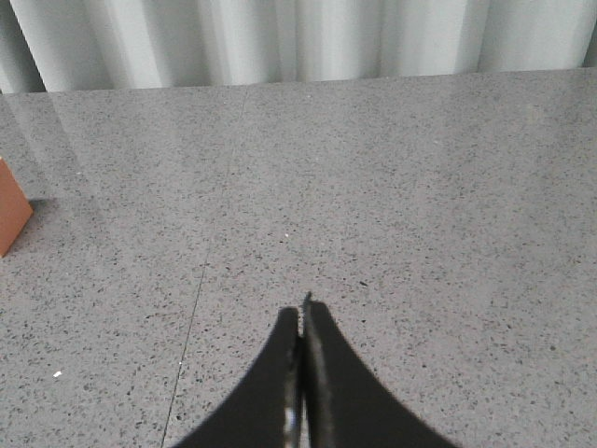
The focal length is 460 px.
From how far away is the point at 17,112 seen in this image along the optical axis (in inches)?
23.00

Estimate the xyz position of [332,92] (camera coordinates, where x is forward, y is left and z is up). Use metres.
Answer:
(0.587, -0.047, 0.153)

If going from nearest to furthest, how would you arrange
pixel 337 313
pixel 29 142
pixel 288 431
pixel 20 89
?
pixel 288 431 → pixel 337 313 → pixel 29 142 → pixel 20 89

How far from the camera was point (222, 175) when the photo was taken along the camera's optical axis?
458mm

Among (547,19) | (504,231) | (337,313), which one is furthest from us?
(547,19)

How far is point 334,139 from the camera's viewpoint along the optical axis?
501 millimetres

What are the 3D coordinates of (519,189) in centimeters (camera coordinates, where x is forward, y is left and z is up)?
(41.8, -20.2, 2.2)

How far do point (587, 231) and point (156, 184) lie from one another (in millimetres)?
382

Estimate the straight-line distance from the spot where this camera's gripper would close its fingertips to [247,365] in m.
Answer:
0.192

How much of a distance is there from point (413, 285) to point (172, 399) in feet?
0.595

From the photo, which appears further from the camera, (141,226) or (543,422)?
(141,226)

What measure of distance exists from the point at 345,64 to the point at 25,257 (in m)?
0.435

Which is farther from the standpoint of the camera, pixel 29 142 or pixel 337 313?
pixel 29 142

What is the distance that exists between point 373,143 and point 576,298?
24.2cm

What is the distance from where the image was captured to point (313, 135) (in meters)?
0.508

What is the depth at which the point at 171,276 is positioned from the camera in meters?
0.356

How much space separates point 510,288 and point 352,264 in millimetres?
114

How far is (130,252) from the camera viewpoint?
37.9cm

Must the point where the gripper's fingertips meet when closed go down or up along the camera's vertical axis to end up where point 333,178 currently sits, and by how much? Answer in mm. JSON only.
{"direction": "up", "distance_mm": 65}

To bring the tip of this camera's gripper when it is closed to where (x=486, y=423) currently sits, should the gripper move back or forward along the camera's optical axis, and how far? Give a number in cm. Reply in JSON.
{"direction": "forward", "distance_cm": 14.3}

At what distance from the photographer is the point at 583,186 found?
1.368ft

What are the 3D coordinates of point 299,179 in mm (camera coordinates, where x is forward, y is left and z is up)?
(446, -4, 33)

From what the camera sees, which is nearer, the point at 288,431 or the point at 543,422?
the point at 288,431

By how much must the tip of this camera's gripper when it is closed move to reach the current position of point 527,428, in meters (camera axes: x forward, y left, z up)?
(0.140, -0.125, -0.087)

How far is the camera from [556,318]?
310mm

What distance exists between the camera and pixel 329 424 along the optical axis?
2.62 inches

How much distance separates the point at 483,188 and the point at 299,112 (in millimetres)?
233
